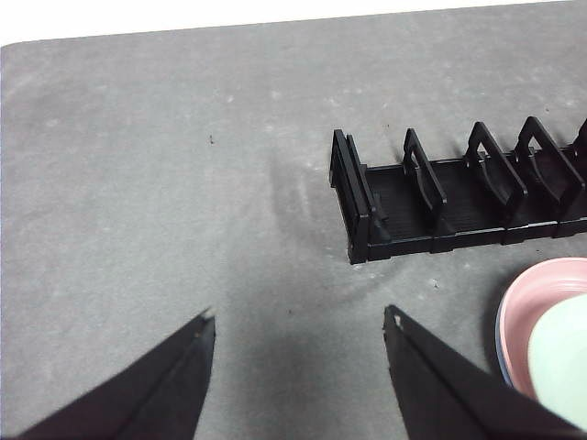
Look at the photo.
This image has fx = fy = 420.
The off-center distance of the pink plate seen at (x=551, y=281) from the gripper centerline is 233 millimeters to the right.
The rack seen at (x=490, y=196) is at a depth of 450 millimeters.
With respect to the fingers, the rack seen at (x=490, y=196) is located on the right.
